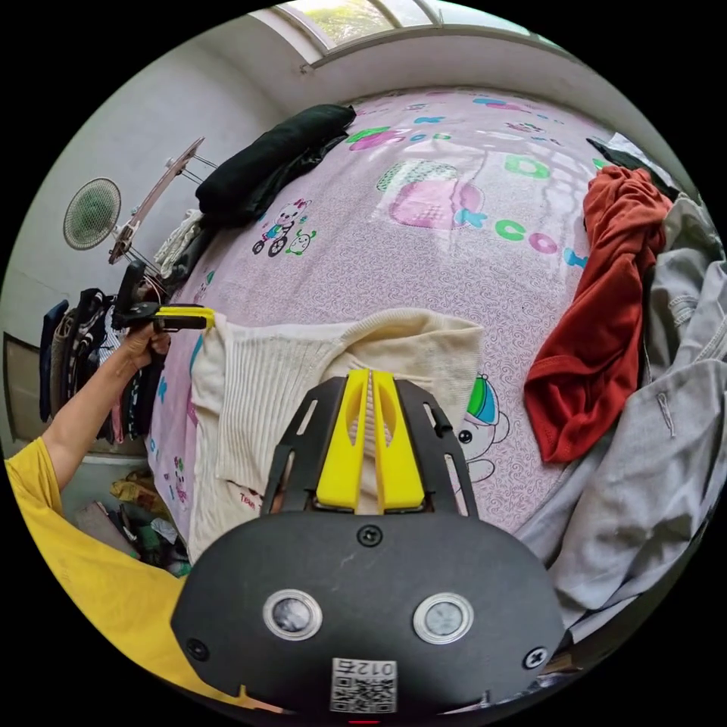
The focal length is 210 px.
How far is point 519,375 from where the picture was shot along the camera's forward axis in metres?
0.170

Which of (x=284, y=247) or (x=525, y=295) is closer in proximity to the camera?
(x=525, y=295)

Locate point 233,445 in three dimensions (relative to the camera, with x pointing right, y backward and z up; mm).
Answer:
(-175, -242, -101)

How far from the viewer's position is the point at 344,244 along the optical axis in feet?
0.945

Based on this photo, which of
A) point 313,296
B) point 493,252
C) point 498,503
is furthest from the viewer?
point 313,296

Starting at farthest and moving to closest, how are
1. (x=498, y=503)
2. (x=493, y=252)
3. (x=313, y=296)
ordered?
1. (x=313, y=296)
2. (x=493, y=252)
3. (x=498, y=503)

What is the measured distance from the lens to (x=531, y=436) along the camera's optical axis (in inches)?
6.06

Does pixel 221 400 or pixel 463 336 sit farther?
pixel 221 400

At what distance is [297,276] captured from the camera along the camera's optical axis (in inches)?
12.32

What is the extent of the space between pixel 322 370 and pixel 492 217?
0.299 metres

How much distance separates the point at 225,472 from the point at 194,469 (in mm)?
187

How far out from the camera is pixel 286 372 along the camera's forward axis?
23.9 centimetres

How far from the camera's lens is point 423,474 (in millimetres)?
65

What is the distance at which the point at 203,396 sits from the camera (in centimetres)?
31.7

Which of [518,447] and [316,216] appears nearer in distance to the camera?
[518,447]

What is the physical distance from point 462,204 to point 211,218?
0.744 metres

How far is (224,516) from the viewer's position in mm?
258

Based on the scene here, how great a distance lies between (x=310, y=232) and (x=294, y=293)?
13.5cm

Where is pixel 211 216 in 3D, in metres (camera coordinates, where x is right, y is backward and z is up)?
(-0.494, -0.469, 0.494)

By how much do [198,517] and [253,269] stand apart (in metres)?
0.517

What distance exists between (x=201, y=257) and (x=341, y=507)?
93.2cm

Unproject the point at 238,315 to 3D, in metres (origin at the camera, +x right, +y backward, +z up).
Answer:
(-0.246, -0.363, 0.105)

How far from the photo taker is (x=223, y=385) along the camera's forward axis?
0.302m
